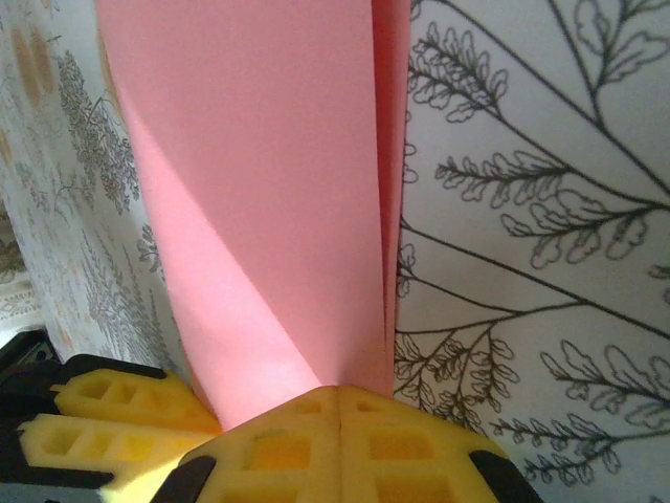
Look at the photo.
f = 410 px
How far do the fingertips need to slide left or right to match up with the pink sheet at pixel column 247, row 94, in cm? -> My estimate is 1.8 cm to the left.
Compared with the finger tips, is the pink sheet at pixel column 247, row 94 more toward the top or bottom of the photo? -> The pink sheet at pixel column 247, row 94 is nearer the top of the photo than the finger tips.
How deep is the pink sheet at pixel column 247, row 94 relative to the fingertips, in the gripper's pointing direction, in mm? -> Approximately 14 mm.
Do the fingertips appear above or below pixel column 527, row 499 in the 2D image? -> The fingertips appear above pixel column 527, row 499 in the 2D image.
